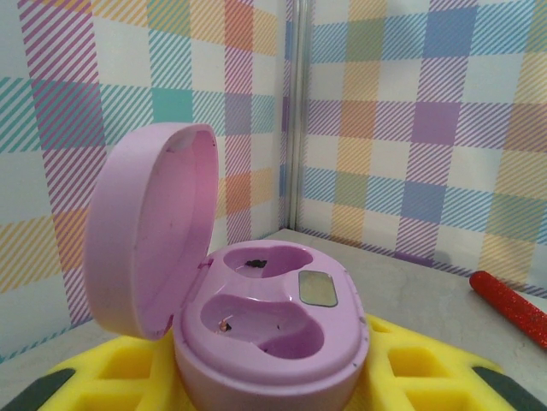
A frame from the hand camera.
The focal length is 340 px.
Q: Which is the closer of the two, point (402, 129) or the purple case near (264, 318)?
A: the purple case near (264, 318)
